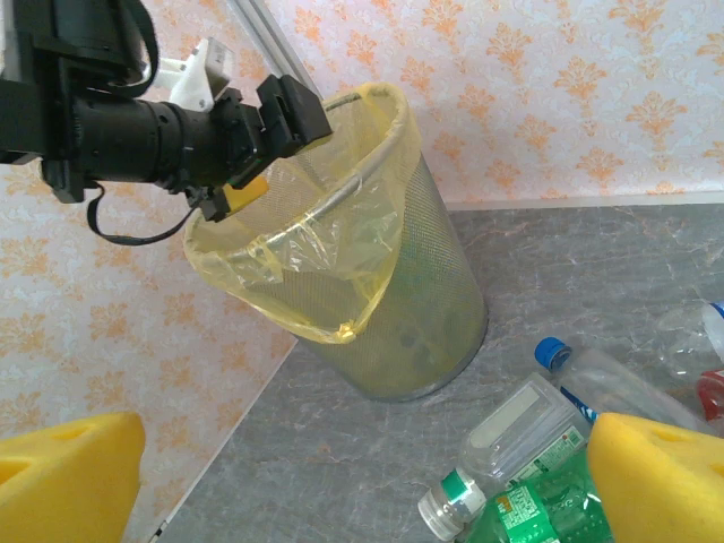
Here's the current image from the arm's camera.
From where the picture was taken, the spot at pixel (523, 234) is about 0.623 m away.
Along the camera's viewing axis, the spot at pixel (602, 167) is 0.590 m out.
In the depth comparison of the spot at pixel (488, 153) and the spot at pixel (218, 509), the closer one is the spot at pixel (218, 509).
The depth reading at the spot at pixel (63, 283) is 0.544 m.
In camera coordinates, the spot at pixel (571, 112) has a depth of 0.558 m.
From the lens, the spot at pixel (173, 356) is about 0.649 m away.
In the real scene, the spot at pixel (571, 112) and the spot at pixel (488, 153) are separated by 0.141 m, point to point.
